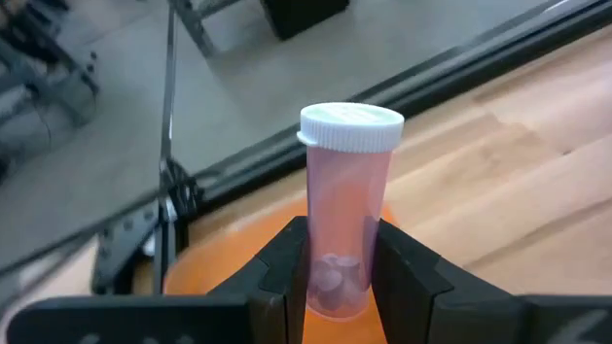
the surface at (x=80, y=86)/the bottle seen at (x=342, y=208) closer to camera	the bottle seen at (x=342, y=208)
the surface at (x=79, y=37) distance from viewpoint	387 cm
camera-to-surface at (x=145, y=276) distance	27 cm
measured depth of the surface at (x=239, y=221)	27 cm
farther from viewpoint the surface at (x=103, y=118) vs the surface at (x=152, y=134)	the surface at (x=103, y=118)
